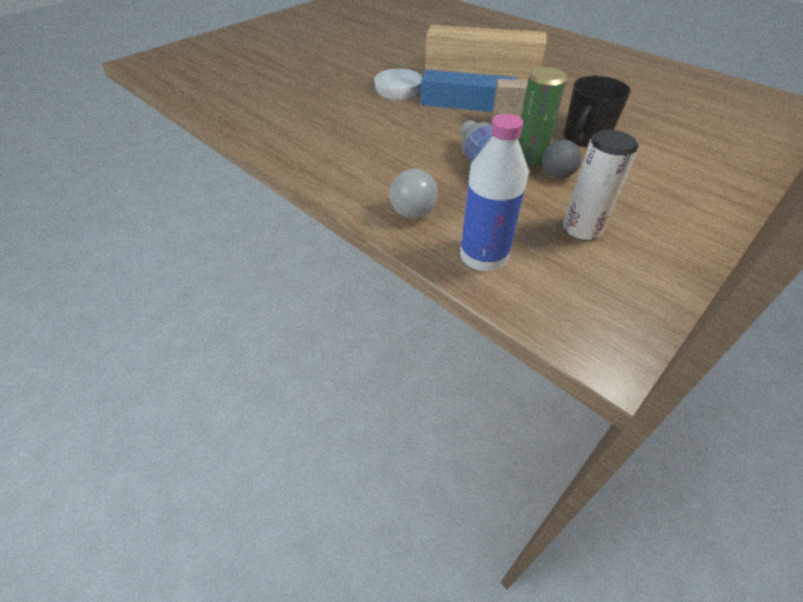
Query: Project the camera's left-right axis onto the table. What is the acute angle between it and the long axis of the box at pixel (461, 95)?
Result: 12 deg
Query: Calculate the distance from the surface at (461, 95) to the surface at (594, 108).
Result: 24.1cm
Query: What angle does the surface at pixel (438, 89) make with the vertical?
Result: 0 deg
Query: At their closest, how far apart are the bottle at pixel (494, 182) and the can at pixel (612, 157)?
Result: 9.0cm
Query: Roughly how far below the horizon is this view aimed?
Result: 49 deg
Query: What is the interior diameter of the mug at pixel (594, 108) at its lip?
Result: 8.4cm
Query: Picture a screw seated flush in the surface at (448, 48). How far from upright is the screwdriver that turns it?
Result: 90 deg
